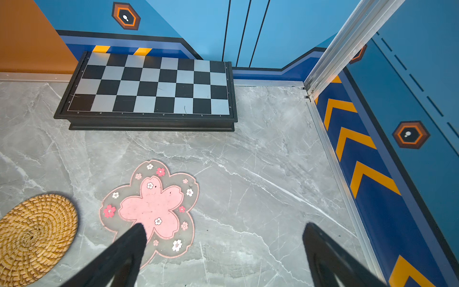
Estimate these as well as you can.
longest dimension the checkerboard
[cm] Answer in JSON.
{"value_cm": 29.6}
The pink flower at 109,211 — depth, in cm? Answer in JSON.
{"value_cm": 25.3}
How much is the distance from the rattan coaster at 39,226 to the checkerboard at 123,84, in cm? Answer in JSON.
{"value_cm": 24.5}
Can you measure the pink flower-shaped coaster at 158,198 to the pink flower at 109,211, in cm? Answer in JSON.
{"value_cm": 7.4}
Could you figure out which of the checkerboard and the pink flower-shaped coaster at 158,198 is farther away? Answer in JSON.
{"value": "checkerboard"}
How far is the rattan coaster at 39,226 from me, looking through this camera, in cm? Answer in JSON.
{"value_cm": 23.2}
